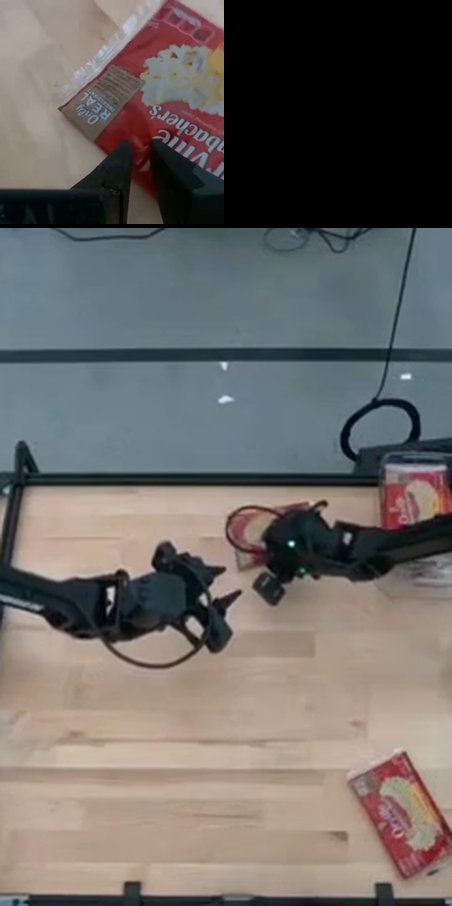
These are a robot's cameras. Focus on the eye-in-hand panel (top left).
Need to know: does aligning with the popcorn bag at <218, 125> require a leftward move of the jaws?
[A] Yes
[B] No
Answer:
[B]
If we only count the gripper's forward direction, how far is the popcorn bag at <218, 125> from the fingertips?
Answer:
0.5 cm
